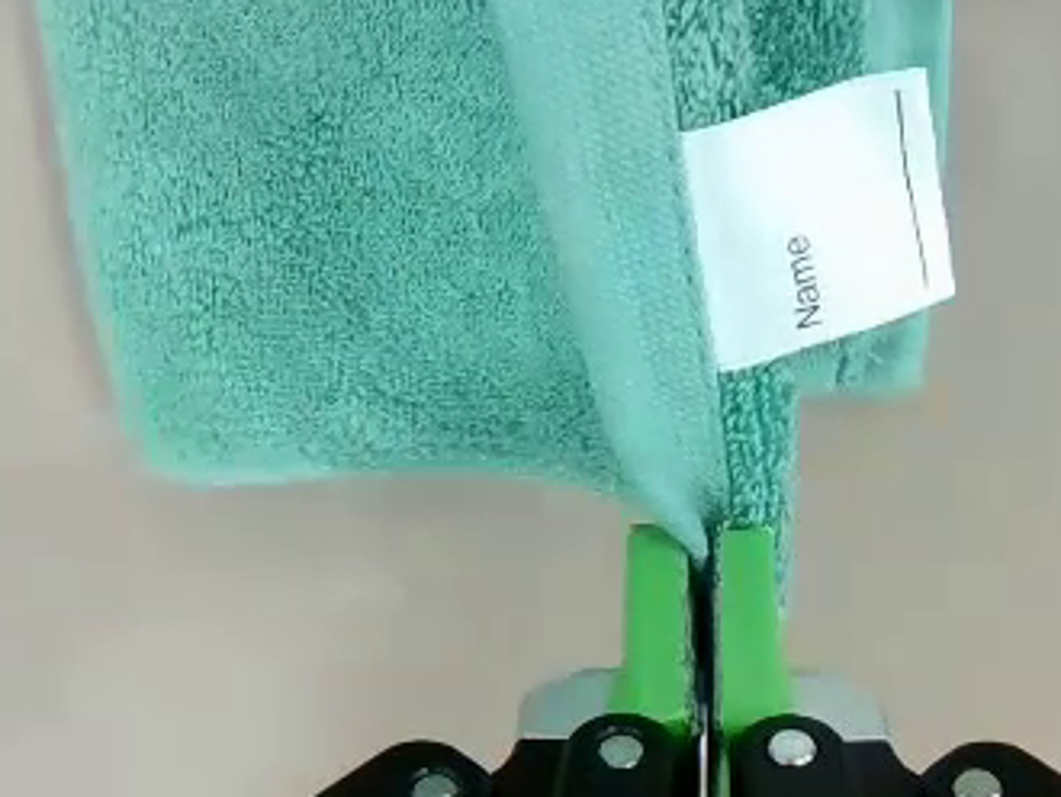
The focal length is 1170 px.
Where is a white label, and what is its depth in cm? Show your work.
Position in the image: (815, 191)
Opposite edges: (800, 100), (839, 335)
Span in pixels = sqrt((839 - 800)**2 + (335 - 100)**2) = 238 px
Real span ~ 3.0 cm
Depth = focal length * real span / span in pixels = 1170 * 3.0 / 238 = 14.7 cm
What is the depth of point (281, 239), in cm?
19.5
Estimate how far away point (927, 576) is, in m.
0.264
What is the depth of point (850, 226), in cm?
14.7
